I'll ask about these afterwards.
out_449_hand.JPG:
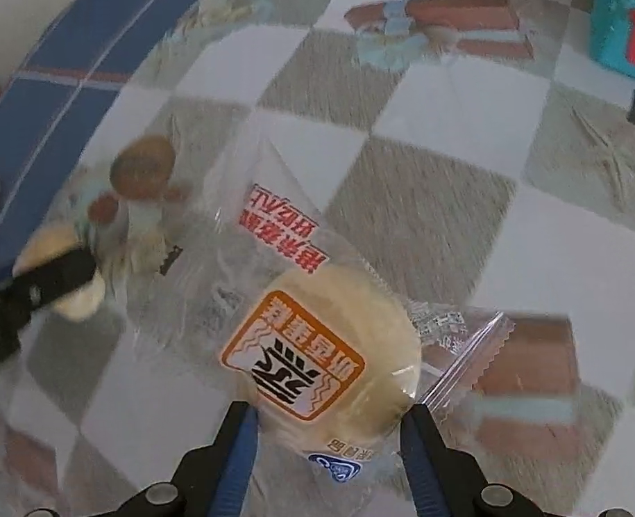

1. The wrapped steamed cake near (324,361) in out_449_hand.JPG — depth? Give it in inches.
~3.9 inches
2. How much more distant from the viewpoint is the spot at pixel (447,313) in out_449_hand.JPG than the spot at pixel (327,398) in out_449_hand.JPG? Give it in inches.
~1.7 inches
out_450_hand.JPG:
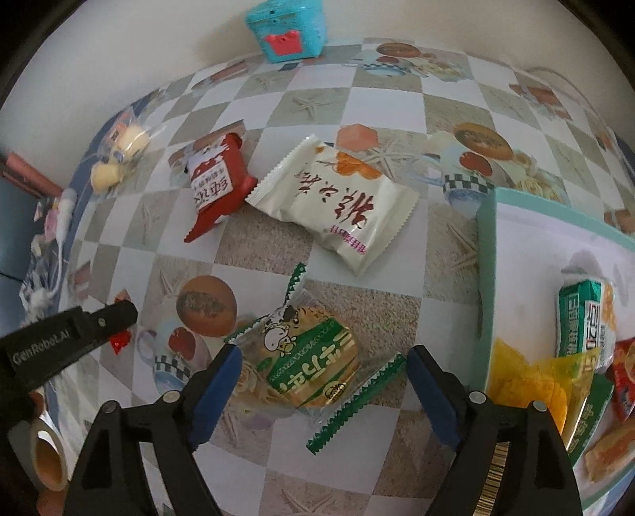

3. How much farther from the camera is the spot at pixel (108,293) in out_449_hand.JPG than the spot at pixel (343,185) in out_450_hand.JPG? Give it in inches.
2.8 inches
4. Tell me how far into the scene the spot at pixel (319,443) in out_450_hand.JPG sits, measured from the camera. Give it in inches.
~4.0 inches
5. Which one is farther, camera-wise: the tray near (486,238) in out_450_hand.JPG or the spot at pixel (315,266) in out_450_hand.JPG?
the spot at pixel (315,266) in out_450_hand.JPG
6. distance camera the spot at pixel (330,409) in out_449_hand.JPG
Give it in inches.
~4.0 inches
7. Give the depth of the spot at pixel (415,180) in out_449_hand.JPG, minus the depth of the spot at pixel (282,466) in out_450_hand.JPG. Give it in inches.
2.0 inches
